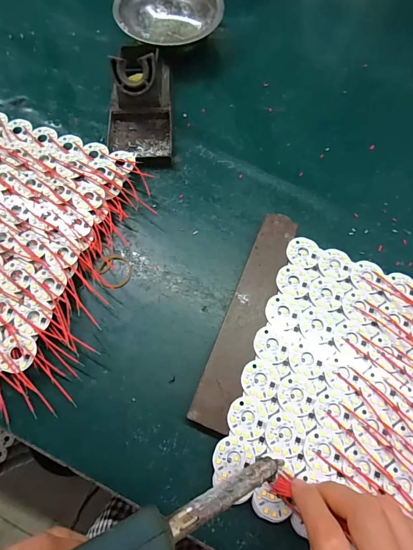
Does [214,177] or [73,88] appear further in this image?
[73,88]

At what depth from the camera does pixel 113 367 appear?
29.0 centimetres

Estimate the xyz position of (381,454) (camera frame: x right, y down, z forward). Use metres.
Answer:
(0.134, 0.137, 0.256)

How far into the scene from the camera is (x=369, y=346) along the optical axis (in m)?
0.28

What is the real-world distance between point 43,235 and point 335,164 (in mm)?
314

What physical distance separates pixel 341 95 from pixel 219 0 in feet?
0.61

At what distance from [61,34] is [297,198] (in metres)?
0.38

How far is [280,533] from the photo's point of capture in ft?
0.81

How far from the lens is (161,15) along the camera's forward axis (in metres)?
0.44

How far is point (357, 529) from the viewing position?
19.2 centimetres

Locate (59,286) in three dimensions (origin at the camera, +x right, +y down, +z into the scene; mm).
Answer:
(-129, 10, 293)

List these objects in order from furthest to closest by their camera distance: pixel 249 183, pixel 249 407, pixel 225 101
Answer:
pixel 225 101
pixel 249 183
pixel 249 407

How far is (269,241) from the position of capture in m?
0.32

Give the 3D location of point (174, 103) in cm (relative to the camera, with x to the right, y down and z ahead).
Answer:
(-3.8, -20.3, 39.8)

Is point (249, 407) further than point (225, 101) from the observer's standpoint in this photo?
No

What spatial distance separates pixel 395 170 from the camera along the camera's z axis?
1.213 ft

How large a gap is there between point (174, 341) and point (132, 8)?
41.5 centimetres

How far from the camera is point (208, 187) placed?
0.36 m

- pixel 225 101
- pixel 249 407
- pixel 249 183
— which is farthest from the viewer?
pixel 225 101

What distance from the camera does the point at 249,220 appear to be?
34.5cm

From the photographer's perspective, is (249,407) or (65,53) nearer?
(249,407)

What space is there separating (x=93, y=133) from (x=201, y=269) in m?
0.20

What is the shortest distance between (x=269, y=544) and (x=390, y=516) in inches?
3.80
